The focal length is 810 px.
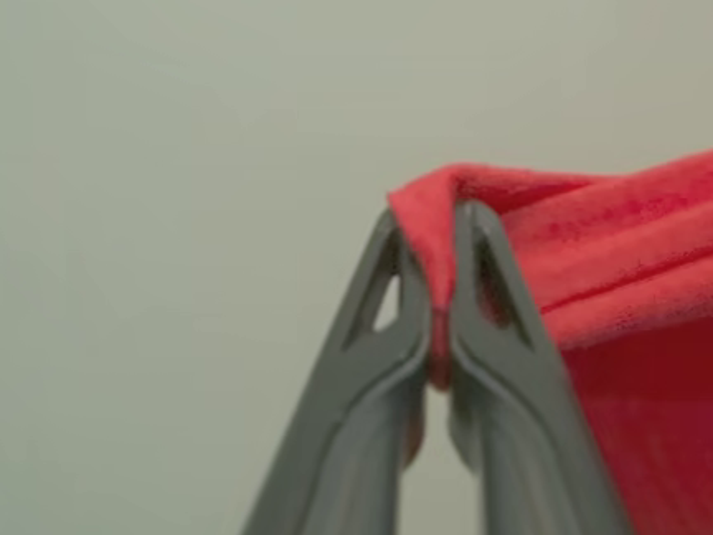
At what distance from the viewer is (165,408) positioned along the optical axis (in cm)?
45.6

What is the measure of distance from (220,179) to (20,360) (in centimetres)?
14.7

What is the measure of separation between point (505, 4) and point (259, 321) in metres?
0.22

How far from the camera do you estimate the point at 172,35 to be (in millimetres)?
430

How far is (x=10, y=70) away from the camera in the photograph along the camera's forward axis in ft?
1.42

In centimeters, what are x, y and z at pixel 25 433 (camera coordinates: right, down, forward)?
(-18.0, 9.0, 45.9)

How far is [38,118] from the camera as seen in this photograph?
437 mm

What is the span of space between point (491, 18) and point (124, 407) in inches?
11.45

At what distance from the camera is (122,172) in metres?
0.44

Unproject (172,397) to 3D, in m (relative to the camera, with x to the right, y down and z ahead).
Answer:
(-0.100, 0.070, 0.455)

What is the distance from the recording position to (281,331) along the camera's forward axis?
45.0 centimetres

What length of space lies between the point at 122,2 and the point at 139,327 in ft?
0.58

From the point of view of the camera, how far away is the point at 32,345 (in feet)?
1.49

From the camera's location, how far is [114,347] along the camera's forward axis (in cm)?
45.3

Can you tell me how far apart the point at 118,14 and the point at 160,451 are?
239 millimetres

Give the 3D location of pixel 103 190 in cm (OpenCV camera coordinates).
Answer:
(-13.6, -4.2, 44.2)

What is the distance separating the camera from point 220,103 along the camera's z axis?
434mm
